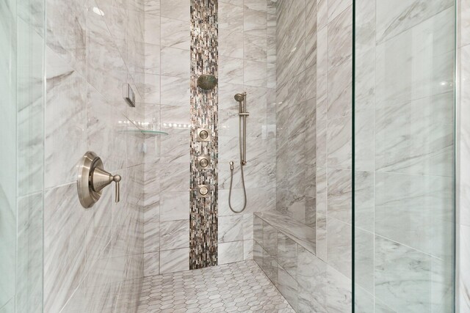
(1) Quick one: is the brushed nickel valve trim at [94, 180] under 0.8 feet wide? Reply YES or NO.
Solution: YES
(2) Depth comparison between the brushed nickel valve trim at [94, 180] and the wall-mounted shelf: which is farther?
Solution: The wall-mounted shelf
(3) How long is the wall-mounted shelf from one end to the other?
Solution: 1.2 feet
